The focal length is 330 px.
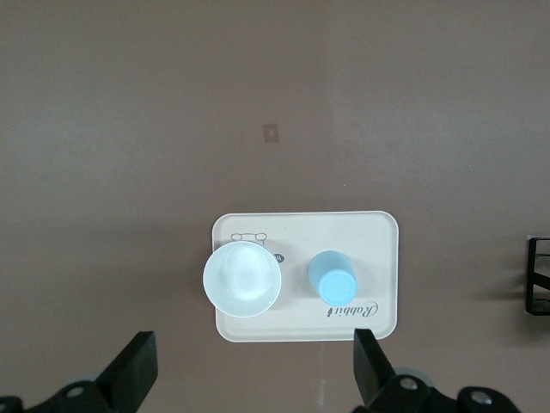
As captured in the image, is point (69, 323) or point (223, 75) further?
point (69, 323)

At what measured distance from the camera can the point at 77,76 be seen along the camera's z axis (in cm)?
53.4

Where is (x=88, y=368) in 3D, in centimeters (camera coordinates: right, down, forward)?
(-33.4, 28.0, 58.3)

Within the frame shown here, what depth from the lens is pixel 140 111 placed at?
539 millimetres

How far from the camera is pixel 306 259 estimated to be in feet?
1.84

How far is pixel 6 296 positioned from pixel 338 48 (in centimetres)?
69.7

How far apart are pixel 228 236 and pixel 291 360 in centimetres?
24.5

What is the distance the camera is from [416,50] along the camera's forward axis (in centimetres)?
52.4

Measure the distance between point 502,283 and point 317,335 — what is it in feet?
1.07

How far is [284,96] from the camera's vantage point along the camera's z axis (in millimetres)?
534

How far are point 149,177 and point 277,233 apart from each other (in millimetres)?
230

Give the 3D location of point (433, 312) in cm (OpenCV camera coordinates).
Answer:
(26.7, 17.6, 56.7)

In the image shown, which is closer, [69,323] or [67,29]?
[67,29]

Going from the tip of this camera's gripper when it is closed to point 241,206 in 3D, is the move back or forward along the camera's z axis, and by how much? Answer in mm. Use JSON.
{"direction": "forward", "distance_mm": 389}

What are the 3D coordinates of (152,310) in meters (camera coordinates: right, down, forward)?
(-0.216, 0.172, 0.572)

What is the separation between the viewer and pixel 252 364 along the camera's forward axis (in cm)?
57.9

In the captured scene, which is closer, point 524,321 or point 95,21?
point 95,21

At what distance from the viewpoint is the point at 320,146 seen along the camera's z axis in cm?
54.1

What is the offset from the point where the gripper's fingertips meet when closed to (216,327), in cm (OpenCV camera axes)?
(-9.4, 13.9, 40.8)

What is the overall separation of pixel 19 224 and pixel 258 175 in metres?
0.41

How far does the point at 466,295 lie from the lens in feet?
1.85

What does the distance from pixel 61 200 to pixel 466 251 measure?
68.5 cm

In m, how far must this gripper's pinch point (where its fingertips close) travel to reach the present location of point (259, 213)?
0.39

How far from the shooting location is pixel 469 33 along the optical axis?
1.709 ft

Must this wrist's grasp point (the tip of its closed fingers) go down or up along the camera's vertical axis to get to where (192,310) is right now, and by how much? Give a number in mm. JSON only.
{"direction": "down", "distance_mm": 109}
